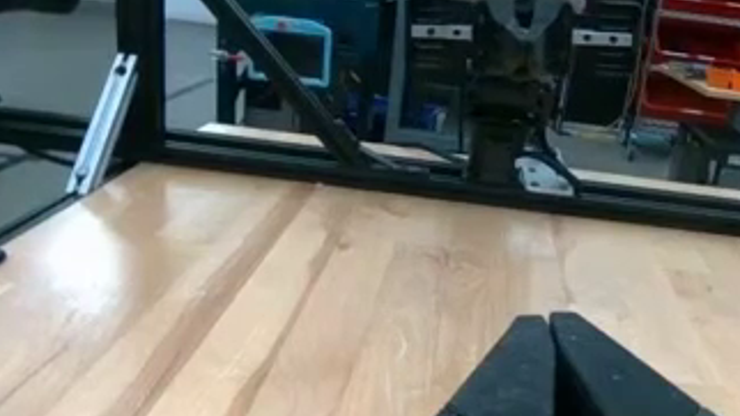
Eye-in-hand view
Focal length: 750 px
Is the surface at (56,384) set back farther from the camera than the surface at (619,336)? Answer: no
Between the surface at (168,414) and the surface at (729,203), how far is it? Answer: 63.5 cm
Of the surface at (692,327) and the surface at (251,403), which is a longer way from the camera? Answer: the surface at (692,327)
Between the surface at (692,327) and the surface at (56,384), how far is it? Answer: 41.7 cm
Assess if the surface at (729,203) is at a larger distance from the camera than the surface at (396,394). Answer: yes
